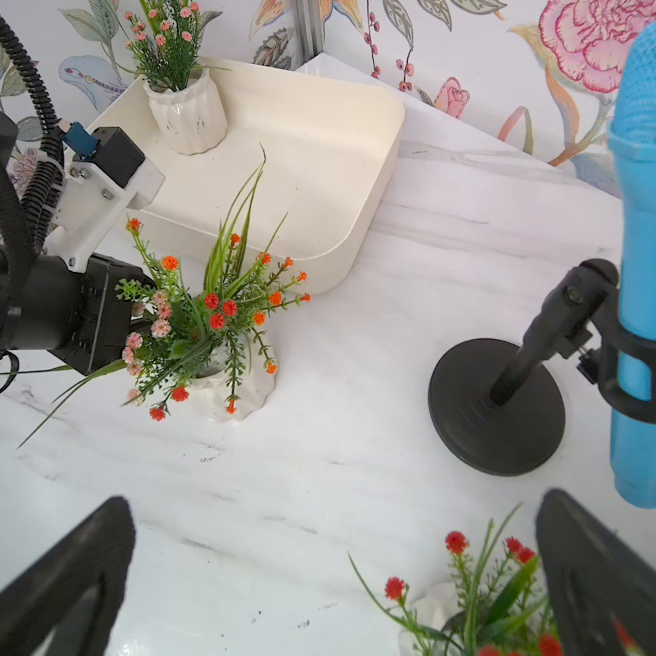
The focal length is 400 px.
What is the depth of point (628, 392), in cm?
19.0
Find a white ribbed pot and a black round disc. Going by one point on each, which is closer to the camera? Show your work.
White ribbed pot: pixel (187, 111), depth ≈ 50.8 cm
Black round disc: pixel (503, 441), depth ≈ 33.1 cm
Comparison: 33.1 < 50.8
Answer: black round disc
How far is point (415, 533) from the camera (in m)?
0.317
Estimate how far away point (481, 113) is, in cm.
54.4
